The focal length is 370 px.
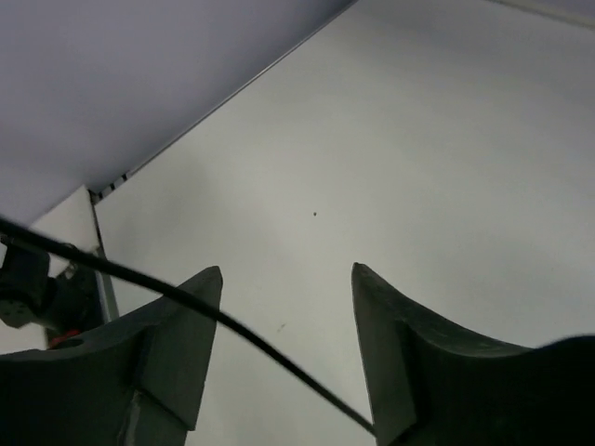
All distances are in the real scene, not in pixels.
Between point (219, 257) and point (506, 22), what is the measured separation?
0.512 metres

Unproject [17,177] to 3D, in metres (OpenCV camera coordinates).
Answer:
(-0.514, -0.087, 0.661)

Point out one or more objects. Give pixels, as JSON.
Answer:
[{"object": "cable", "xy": [278, 360]}]

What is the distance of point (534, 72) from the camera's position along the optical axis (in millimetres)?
445

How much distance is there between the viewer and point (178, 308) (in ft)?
0.320

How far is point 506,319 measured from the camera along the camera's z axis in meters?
0.319

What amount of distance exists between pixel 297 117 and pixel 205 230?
225 millimetres

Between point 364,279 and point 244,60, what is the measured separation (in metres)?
0.682

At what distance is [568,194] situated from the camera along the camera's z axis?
353 mm

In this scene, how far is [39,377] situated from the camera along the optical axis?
4.6 centimetres

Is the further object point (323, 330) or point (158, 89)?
point (158, 89)

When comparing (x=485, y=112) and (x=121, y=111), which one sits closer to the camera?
(x=485, y=112)

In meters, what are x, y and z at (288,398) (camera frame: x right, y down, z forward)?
(-0.010, 0.168, 0.357)

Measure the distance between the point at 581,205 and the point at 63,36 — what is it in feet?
2.356

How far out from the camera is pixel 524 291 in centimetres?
32.4

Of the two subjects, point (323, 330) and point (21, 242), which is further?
point (21, 242)

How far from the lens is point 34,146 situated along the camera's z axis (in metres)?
0.640

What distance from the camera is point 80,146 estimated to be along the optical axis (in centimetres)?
67.3
